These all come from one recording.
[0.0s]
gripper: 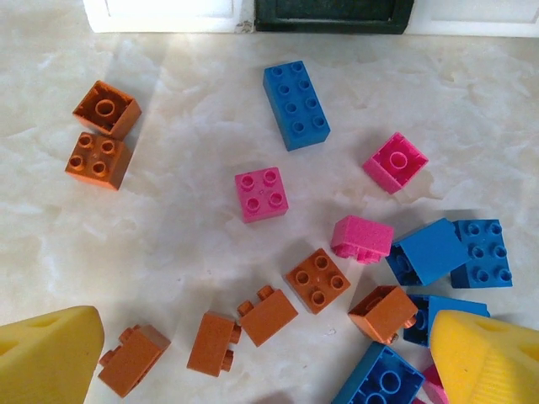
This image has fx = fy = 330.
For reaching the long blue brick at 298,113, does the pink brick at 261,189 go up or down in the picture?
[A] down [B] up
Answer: [B]
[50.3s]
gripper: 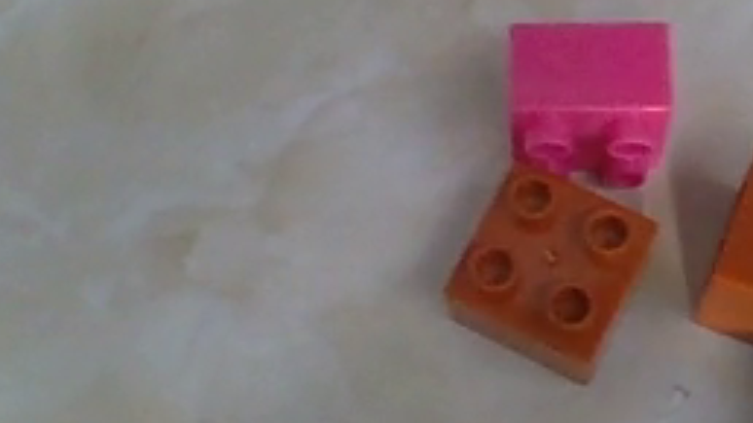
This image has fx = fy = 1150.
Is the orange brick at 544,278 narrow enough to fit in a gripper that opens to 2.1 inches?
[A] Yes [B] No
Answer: [A]
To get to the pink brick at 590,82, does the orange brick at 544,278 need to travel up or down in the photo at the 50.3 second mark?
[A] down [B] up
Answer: [B]
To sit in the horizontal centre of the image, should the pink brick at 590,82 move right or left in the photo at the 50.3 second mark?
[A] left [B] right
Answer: [A]
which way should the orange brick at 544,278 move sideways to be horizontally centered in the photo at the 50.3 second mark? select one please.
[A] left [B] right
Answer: [A]
